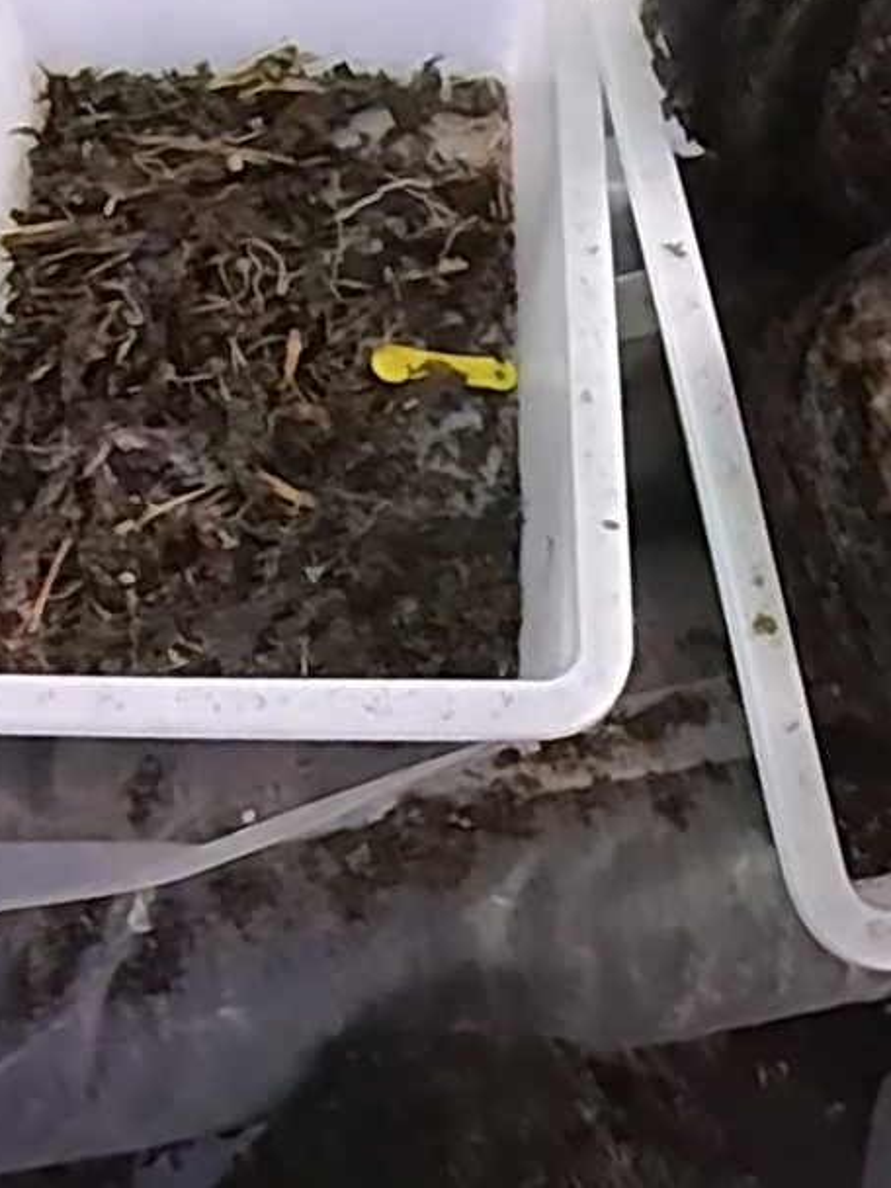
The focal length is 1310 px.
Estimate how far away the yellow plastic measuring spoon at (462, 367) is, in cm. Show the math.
Opposite edges: (369, 363), (516, 373)
Real span parallel to the image plane ≈ 6.2 cm
Apparent span = √((516 − 369)² + (373 − 363)²) = 147 px
Depth = focal length × real span ÷ apparent span = 1310 × 6.2 ÷ 147 = 55.3 cm
